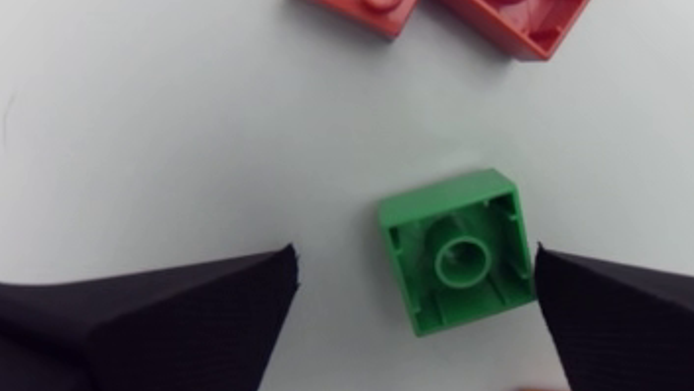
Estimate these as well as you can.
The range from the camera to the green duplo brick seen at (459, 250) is 4in.
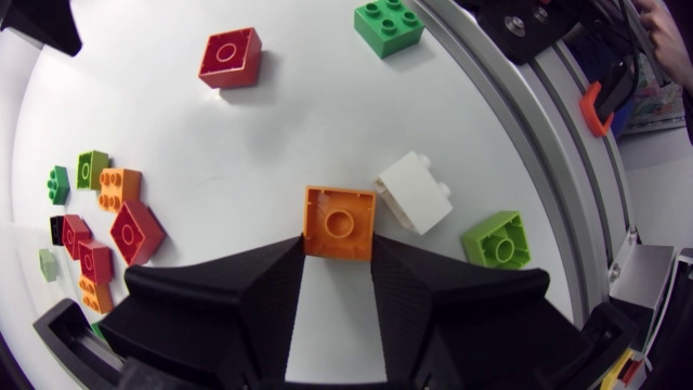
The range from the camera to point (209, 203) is 5in.
